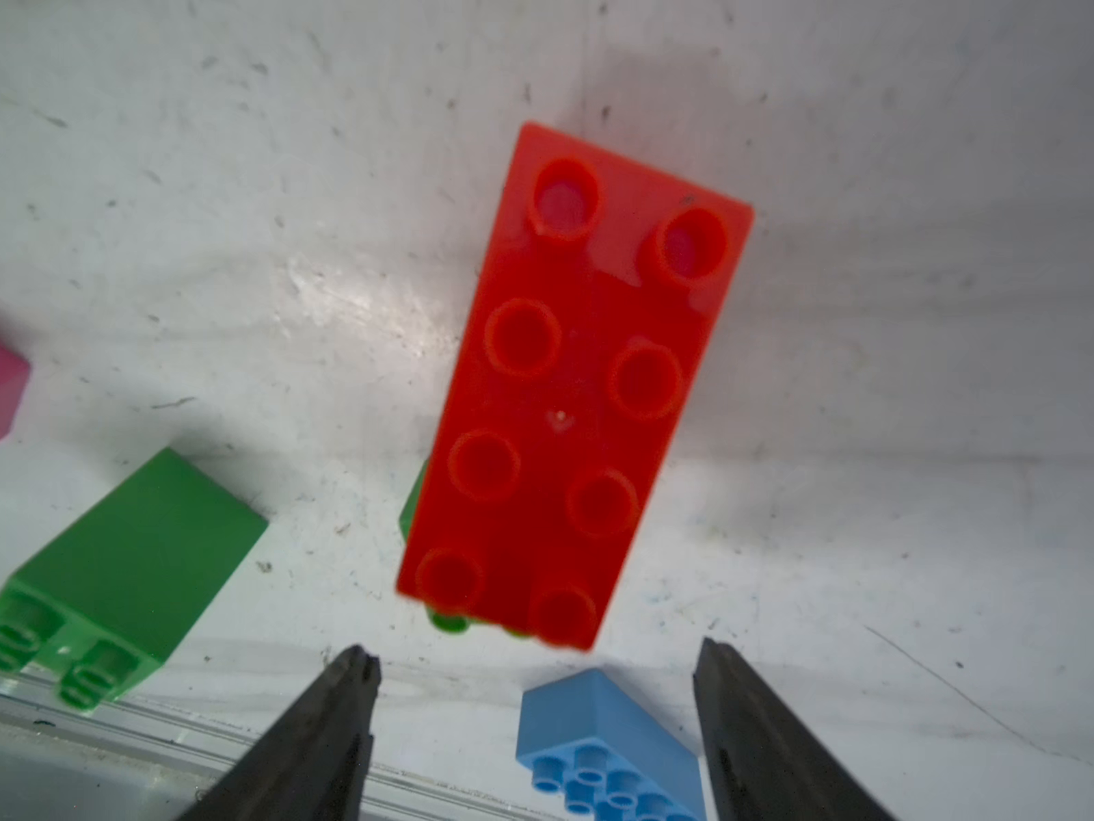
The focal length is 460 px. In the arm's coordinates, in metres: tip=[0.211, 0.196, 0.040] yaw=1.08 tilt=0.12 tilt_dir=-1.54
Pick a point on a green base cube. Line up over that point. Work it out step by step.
Green base cube: at (99, 605)
Where the gripper would land: (552, 558)
Error right in the picture ~ -0.088 m
Error up in the picture ~ 0.013 m (measured in the arm's xy plane; from this camera angle, the point appears below the landing spot)
Picture right, in the arm's axes = (cos(yaw), sin(yaw)) = (cos(1.08), sin(1.08)) = (0.471, 0.882)
Picture up, in the arm's axes = (-sin(yaw), cos(yaw)) = (-0.882, 0.471)
Move = error right * picture right + error up * picture up = -0.088 * (0.471, 0.882) + 0.013 * (-0.882, 0.471) = (-0.053, -0.071) m
Goal = tip + move = (0.211, 0.196) + (-0.053, -0.071) = (0.158, 0.125) m
Distance to move = sqrt((-0.053)**2 + (-0.071)**2) = 0.089 m
Already lined up (within 0.02 m)? 0.089 >= 0.02, so no
